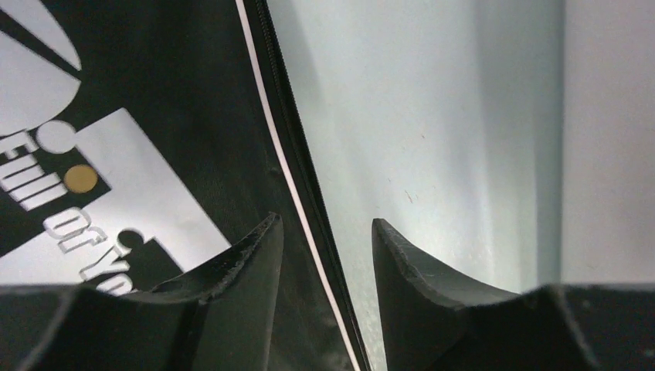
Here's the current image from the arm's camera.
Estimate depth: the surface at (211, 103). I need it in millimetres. around 152 mm
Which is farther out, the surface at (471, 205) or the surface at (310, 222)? the surface at (471, 205)
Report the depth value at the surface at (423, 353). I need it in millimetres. around 69 mm
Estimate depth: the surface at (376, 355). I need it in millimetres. around 237 mm
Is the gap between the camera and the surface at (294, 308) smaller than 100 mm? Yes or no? no
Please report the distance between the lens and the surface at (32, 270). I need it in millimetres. around 147 mm
